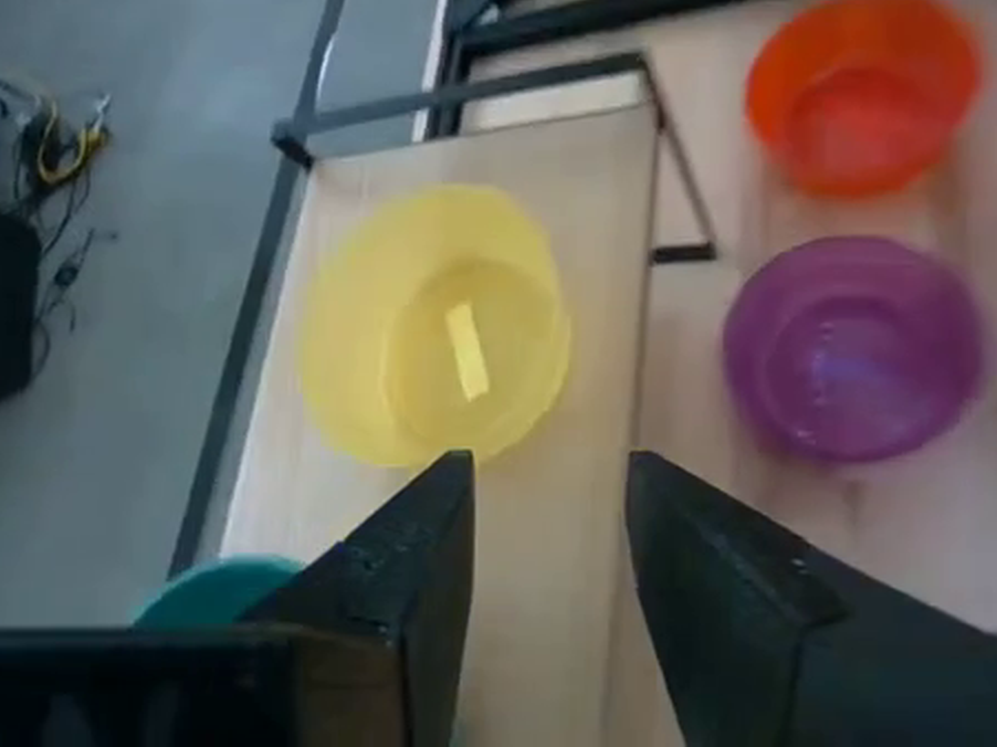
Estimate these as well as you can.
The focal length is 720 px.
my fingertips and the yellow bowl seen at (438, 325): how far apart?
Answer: 22.3 cm
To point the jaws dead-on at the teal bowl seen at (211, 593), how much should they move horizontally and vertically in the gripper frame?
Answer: left: 10.9 cm, down: 11.1 cm
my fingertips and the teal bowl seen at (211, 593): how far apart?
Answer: 19.2 cm
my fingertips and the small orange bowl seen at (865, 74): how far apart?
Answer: 43.7 cm
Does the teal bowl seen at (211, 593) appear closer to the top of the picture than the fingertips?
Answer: no
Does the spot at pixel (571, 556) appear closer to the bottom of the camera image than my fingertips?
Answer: yes
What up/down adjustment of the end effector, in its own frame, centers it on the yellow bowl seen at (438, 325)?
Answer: down: 4.4 cm
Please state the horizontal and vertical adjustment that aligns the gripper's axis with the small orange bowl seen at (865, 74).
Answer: right: 22.0 cm, up: 6.9 cm
